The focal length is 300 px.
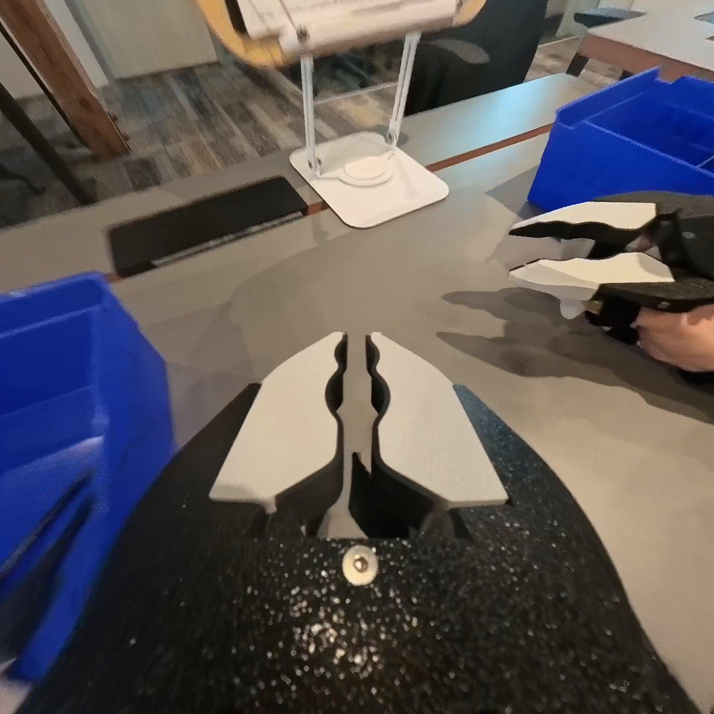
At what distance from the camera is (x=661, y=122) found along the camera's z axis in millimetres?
406

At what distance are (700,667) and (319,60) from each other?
11.343 ft

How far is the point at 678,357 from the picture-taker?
0.24 m

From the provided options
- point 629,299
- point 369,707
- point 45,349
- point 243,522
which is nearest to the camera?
point 369,707

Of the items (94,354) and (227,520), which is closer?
(227,520)

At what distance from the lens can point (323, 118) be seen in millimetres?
2133

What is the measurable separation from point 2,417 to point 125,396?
7.09 inches

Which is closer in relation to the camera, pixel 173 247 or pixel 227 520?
pixel 227 520

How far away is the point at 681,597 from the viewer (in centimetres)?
19.4

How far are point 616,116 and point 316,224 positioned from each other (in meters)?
0.43

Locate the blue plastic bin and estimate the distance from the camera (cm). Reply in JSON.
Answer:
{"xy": [73, 405], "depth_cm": 26.6}

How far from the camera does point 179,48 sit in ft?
8.53

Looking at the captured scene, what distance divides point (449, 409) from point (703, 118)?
591 millimetres

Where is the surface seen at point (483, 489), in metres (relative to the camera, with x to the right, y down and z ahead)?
(0.028, 0.029, 0.066)

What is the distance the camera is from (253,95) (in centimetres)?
235.2

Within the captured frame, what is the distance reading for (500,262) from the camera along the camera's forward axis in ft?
1.17

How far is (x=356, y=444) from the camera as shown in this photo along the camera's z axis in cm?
24.9

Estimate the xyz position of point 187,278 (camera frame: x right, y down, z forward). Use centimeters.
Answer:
(-19.8, -9.1, 35.0)
